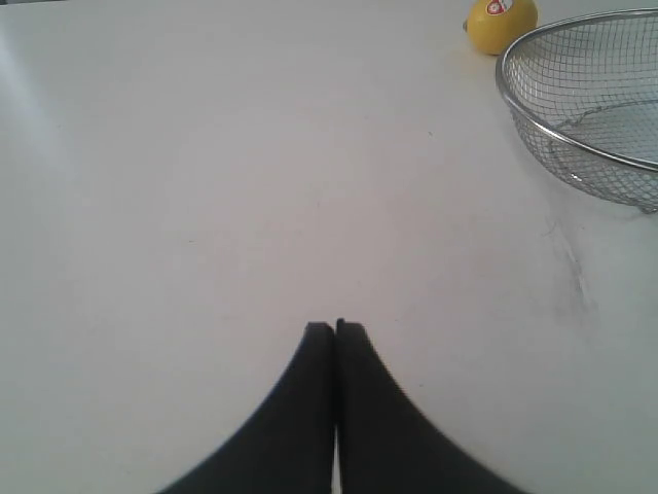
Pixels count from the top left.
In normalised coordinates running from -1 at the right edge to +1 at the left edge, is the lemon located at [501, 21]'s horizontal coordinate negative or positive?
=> negative
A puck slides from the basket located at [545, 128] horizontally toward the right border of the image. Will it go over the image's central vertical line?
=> no
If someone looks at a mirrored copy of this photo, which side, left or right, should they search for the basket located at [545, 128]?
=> left
